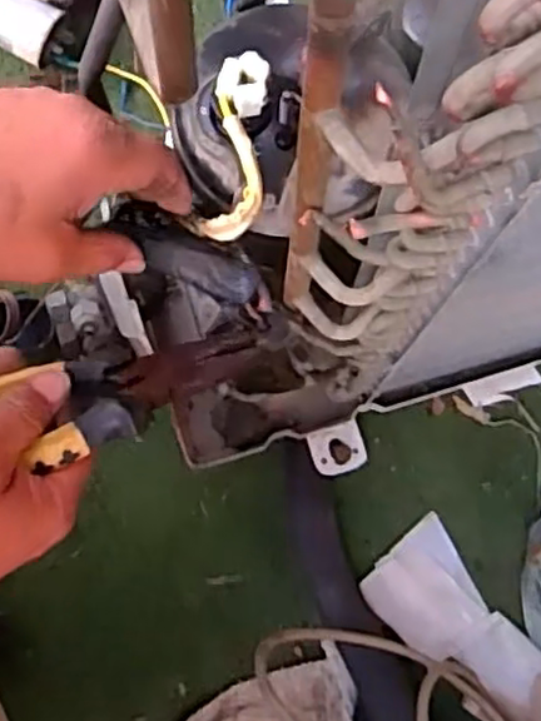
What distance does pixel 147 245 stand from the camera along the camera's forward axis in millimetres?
423

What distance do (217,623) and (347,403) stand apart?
0.607ft

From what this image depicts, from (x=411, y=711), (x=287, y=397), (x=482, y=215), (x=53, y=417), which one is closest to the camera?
(x=482, y=215)

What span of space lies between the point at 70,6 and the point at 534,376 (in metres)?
0.48

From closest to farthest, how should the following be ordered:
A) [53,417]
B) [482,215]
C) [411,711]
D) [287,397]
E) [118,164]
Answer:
[482,215] → [118,164] → [53,417] → [411,711] → [287,397]

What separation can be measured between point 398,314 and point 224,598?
31.3 cm

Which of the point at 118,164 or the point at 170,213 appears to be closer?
the point at 118,164

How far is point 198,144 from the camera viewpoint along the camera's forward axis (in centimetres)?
39.3

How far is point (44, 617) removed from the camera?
60.9 centimetres

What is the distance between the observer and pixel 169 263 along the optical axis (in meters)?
0.42

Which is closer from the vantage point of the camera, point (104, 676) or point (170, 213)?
point (170, 213)

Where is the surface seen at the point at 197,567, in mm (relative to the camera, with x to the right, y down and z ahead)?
(-54, 151, 630)

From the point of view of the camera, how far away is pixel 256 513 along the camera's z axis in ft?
2.10

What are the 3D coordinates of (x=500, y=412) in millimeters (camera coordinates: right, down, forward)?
(180, 40, 678)

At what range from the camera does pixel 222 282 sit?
0.43 meters

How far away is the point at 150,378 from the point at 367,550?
299 millimetres

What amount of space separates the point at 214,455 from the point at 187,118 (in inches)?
11.67

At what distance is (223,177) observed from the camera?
392mm

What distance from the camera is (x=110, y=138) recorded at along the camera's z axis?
1.175 feet

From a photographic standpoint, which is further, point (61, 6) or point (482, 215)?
point (61, 6)

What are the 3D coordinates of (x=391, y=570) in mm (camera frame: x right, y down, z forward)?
(88, 152, 637)

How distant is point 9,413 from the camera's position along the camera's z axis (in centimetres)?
37.4

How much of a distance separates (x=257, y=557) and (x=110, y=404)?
0.28m
